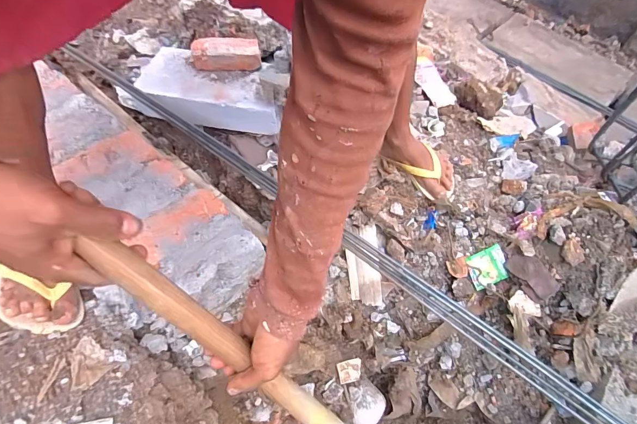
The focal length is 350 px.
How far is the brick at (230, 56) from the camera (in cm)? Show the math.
Opposite edges: (190, 54), (260, 54)
True size ≈ 17.3 cm
Apparent size = 260 - 190 = 70 px
Distance from the camera = focal length × true size / apparent size = 350 × 17.3 / 70 = 86.5 cm
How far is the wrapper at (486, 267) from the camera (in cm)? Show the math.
Opposite edges: (469, 275), (505, 259)
True size ≈ 8.9 cm
Apparent size = √((505 - 469)² + (275 - 259)²) = 39 px
Distance from the camera = focal length × true size / apparent size = 350 × 8.9 / 39 = 79.9 cm
